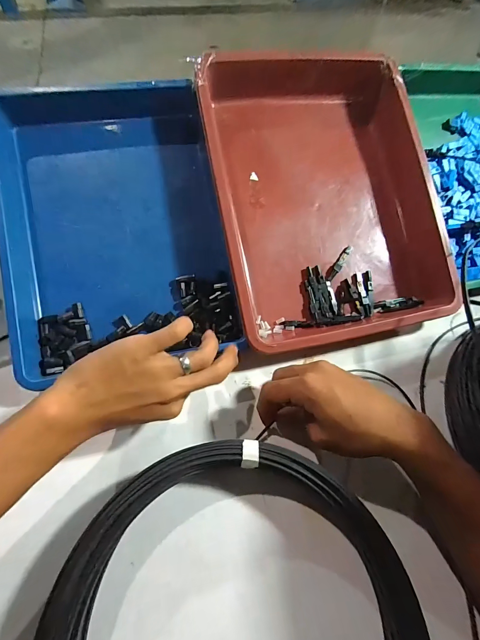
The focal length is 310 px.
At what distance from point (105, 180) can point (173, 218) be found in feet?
0.299

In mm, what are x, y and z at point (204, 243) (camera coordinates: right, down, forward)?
(-42, -92, 378)

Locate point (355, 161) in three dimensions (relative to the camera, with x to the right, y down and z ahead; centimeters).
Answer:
(15.7, -21.5, 42.7)

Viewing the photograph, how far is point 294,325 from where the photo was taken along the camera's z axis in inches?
14.99

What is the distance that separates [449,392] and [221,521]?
272 millimetres

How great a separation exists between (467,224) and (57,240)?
522 millimetres

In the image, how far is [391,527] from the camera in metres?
0.285

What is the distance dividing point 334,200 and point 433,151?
17.9 centimetres

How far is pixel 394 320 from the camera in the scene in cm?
35.1

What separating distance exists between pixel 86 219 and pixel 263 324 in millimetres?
238

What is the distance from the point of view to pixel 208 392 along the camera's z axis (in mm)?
338

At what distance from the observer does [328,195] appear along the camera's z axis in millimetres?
413

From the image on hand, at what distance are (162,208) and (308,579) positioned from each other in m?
0.397

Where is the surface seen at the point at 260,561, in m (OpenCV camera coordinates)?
(0.018, 0.206, 0.268)

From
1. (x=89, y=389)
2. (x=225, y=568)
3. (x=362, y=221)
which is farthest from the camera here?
(x=362, y=221)

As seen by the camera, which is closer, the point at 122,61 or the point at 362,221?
the point at 362,221

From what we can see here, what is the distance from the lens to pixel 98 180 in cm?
36.9

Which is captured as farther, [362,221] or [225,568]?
[362,221]

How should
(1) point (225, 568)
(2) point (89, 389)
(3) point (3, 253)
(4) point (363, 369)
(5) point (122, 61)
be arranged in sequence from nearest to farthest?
1. (2) point (89, 389)
2. (1) point (225, 568)
3. (3) point (3, 253)
4. (4) point (363, 369)
5. (5) point (122, 61)

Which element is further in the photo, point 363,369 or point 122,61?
point 122,61

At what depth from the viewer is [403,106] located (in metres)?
0.395

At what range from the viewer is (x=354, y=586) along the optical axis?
0.841ft

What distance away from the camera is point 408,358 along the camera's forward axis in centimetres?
37.2
